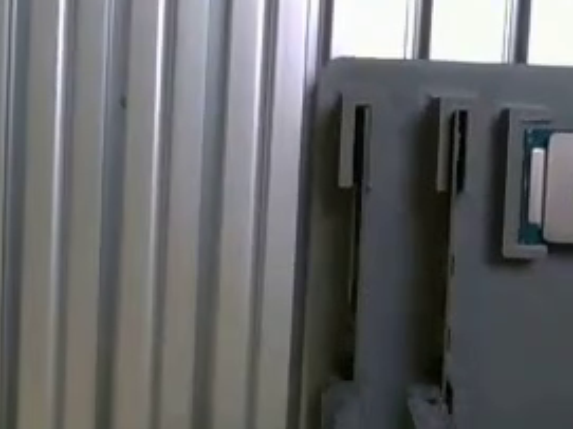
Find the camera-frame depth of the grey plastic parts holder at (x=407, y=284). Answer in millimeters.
About 334 millimeters.
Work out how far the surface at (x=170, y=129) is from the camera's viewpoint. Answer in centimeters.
About 34.1 centimeters.
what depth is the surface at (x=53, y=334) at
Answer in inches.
About 13.8 inches.
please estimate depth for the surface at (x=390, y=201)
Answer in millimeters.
About 332 millimeters.
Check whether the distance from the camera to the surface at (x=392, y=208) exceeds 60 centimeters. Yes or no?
No.
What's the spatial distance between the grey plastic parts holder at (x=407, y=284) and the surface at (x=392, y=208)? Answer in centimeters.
About 3.1 centimeters.
